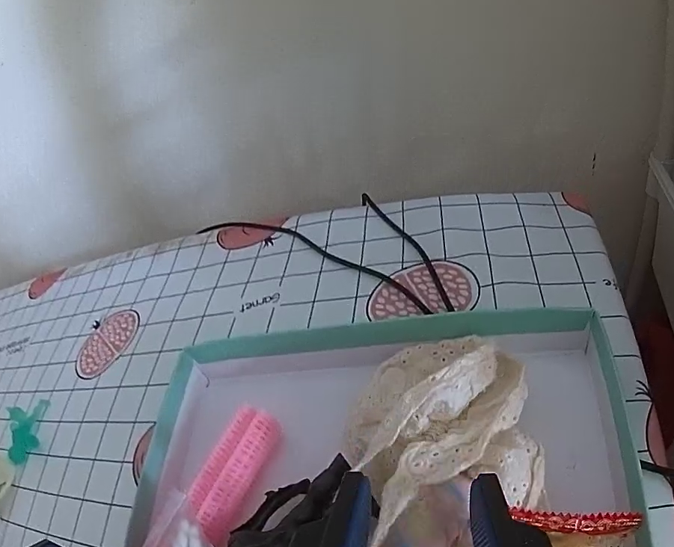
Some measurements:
> For the log: distance between the surface at x=371, y=458 and the surface at x=429, y=60?
289mm
> Need the closer of the surface at x=476, y=368 and the surface at x=432, y=340 to the camera.
the surface at x=476, y=368
> Which is further into the scene, the surface at x=106, y=447 or the surface at x=371, y=458?
the surface at x=106, y=447
> What's the distance to the surface at x=429, y=60 from the camera position?
319mm
